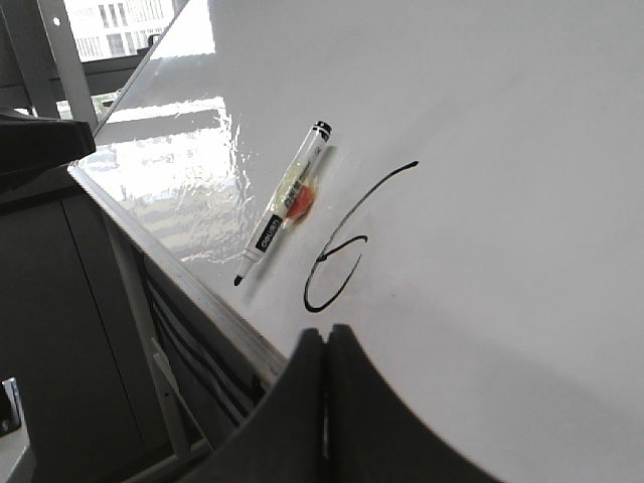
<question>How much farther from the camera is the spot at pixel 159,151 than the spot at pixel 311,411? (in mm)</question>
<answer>568</answer>
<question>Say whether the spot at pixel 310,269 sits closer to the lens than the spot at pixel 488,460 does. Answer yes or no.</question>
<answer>no</answer>
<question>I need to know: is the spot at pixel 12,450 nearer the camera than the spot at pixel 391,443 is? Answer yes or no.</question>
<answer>no</answer>
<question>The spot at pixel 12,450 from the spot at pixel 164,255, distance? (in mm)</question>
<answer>206</answer>
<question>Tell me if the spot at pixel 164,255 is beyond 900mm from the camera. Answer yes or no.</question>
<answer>no</answer>
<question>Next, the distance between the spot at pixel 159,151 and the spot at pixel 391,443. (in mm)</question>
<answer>635</answer>
